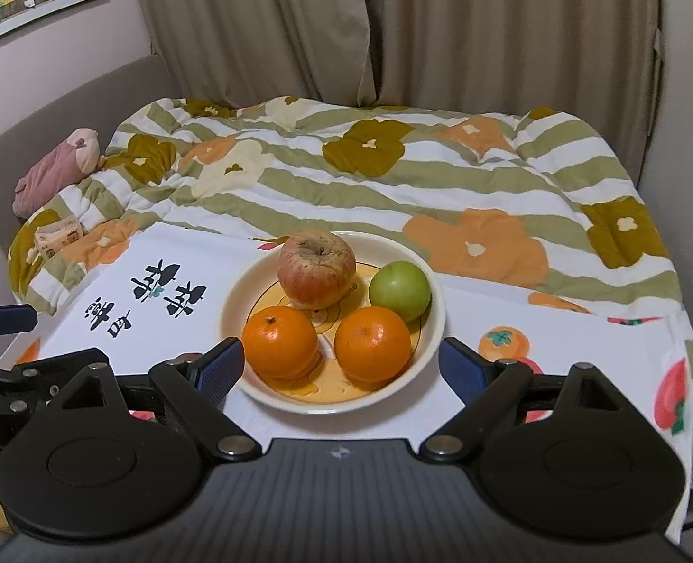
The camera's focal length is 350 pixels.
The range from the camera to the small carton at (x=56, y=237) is 752 mm.
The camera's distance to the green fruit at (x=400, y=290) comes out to 286 mm.
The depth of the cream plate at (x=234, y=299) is 329 mm.
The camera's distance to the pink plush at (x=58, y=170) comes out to 849 mm.
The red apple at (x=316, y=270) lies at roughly 293 mm from the camera.
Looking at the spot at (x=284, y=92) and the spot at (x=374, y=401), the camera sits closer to the spot at (x=374, y=401).
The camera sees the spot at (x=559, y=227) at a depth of 607 mm.
